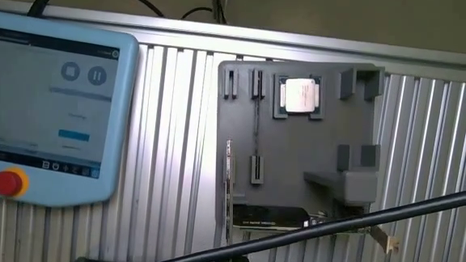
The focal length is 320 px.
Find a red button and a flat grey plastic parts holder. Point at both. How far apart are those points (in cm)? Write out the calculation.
Red button: at (7, 183), depth ≈ 37.8 cm
Flat grey plastic parts holder: at (357, 86), depth ≈ 41.8 cm
Gap across the image ≈ 45.5 cm
Depth gap = 41.8 - 37.8 = 4.0 cm
Total distance = √(gap across the image² + depth gap²) = √(45.5² + 4.0²) = 45.7 cm
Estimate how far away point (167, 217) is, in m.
0.440
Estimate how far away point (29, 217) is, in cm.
44.0
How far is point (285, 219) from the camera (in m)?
0.361
